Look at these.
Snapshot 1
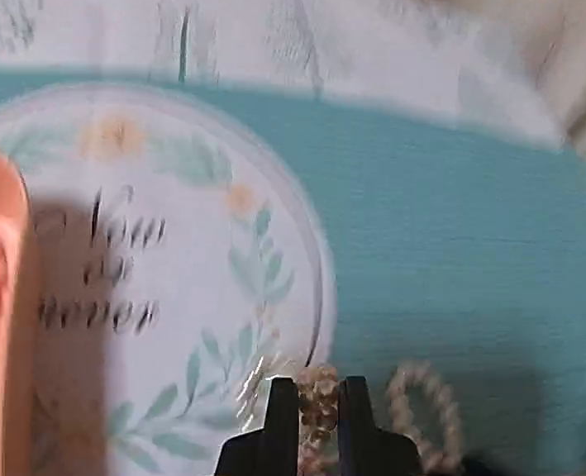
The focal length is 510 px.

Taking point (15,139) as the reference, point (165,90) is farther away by 0.043 m.
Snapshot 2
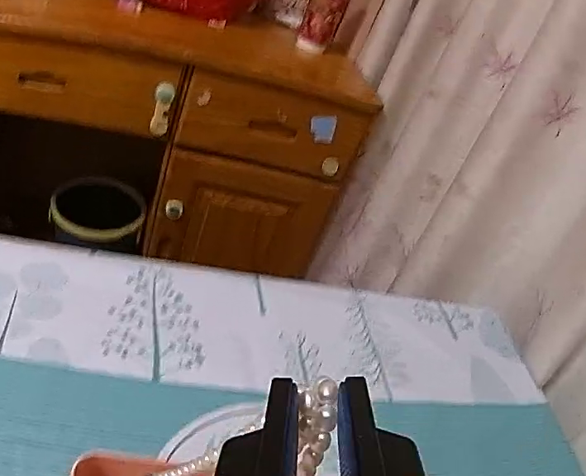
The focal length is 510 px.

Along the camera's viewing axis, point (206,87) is 0.821 m out.
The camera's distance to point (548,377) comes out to 0.531 m.
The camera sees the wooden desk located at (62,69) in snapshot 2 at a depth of 0.756 m.
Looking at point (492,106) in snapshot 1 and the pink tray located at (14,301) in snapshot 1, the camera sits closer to the pink tray located at (14,301) in snapshot 1.
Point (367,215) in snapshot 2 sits 0.903 m from the camera.
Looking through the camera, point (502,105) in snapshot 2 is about 0.594 m away.
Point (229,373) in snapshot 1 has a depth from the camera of 0.194 m.
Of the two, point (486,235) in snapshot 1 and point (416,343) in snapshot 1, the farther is point (486,235) in snapshot 1.
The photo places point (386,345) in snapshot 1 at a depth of 0.222 m.
